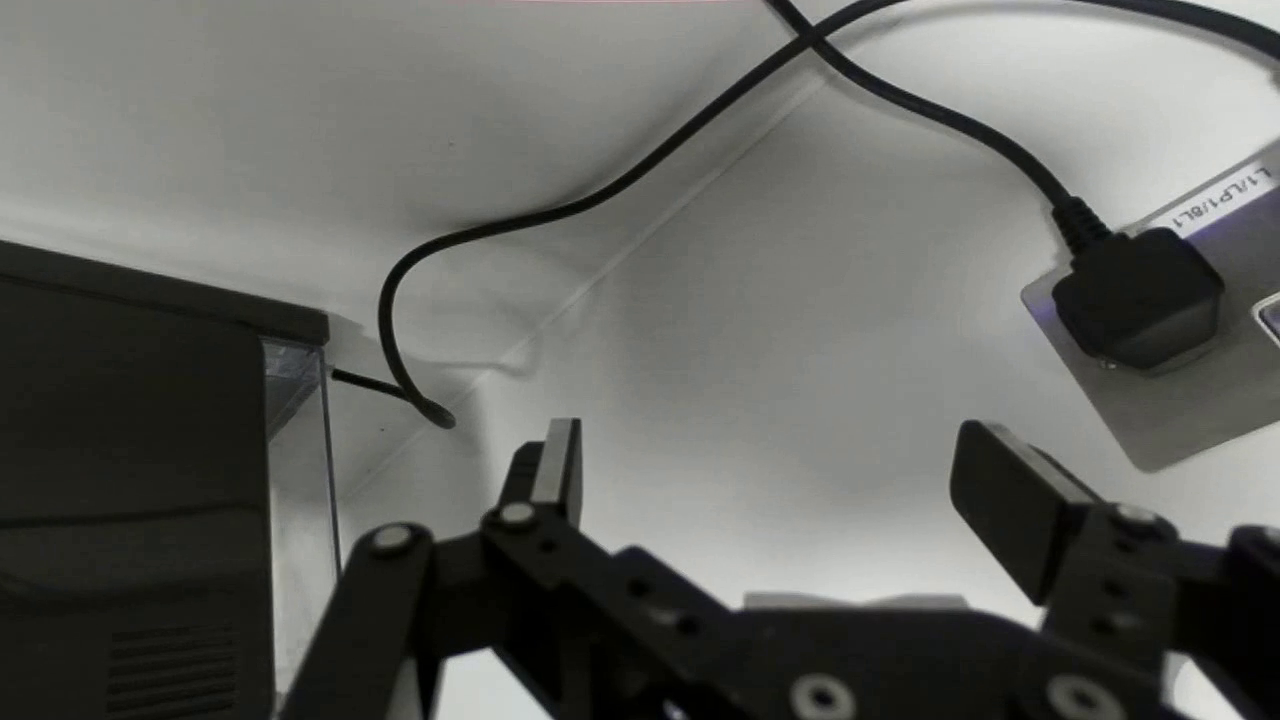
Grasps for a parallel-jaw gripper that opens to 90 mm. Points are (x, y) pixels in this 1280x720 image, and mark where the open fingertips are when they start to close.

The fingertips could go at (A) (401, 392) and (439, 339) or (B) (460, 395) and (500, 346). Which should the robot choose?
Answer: A

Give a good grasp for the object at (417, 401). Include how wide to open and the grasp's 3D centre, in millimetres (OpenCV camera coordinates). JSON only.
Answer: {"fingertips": [[382, 367], [421, 336]], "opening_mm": 34, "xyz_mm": [-122, -4, 367]}

